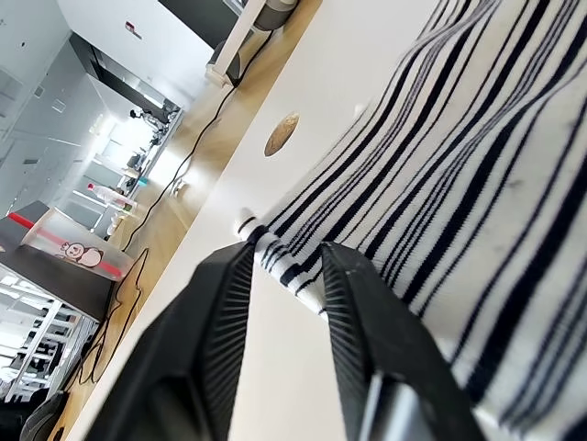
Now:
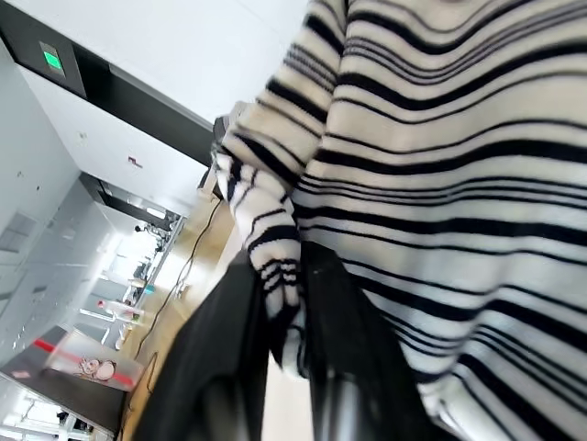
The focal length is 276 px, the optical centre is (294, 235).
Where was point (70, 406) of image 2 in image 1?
[51, 288]
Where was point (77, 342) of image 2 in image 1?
[60, 224]
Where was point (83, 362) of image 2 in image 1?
[65, 245]
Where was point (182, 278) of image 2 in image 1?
[180, 175]
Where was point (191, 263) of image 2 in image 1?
[190, 160]
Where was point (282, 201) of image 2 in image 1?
moved
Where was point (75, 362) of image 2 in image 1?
[57, 244]
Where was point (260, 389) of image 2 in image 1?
on the gripper
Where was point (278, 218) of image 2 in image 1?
moved
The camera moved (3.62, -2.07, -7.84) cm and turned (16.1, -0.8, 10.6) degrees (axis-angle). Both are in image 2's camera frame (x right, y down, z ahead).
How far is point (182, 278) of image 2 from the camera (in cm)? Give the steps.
In image 1: (180, 175)
Lens distortion: small
Corrected for the turn = (180, 175) rotated by (-16.1, 0.8, -10.6) degrees = (184, 274)
Parallax in y = 274 - 278 = -4 px, too small to triangulate
Estimated depth ≈ 79.5 cm
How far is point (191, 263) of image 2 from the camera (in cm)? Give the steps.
In image 1: (190, 160)
Lens distortion: small
Corrected for the turn = (190, 160) rotated by (-16.1, 0.8, -10.6) degrees = (192, 258)
Parallax in y = 258 - 263 = -5 px, too small to triangulate
Estimated depth ≈ 79.5 cm
